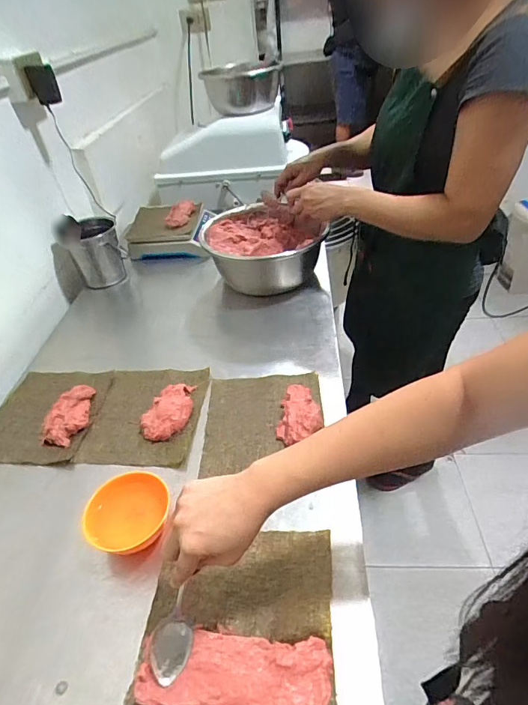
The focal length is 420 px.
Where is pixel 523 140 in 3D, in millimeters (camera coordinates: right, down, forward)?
(412, -337, 668)

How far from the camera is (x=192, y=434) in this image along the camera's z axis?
2.144 feet

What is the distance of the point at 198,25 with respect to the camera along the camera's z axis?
201.0 cm

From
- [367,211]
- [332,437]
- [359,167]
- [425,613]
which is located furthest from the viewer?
[425,613]

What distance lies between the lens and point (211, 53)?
216.8 centimetres

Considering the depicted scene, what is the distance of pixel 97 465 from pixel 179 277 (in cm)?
59.3

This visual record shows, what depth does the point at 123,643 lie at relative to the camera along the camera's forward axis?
0.448 meters

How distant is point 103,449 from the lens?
2.125 ft

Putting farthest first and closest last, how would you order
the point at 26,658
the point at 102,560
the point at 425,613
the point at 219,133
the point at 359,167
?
the point at 219,133, the point at 425,613, the point at 359,167, the point at 102,560, the point at 26,658

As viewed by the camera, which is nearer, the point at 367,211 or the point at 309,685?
the point at 309,685

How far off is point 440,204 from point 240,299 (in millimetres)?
443

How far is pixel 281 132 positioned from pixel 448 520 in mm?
1404

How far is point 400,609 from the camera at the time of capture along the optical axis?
1.154m

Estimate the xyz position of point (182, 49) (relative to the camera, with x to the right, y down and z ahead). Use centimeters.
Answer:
(-39.1, -144.9, 201.6)

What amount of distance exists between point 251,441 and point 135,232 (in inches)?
29.52

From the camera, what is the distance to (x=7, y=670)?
43.7 cm

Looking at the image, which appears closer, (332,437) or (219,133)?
(332,437)

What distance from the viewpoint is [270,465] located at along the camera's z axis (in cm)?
39.9

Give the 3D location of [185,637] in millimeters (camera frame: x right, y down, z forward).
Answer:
(-78, 283, 415)

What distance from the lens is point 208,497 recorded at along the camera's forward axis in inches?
15.49

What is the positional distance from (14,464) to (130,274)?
0.562 meters

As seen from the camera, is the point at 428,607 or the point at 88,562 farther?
the point at 428,607

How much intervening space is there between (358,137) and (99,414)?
0.811 m
